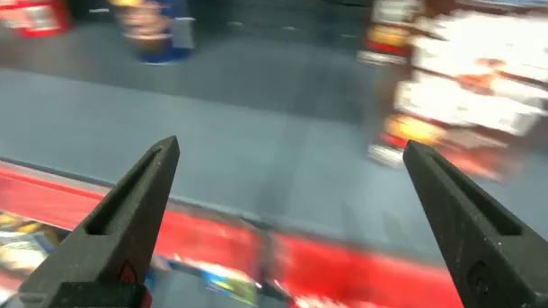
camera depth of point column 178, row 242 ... 196 mm
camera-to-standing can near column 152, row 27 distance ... 313 mm
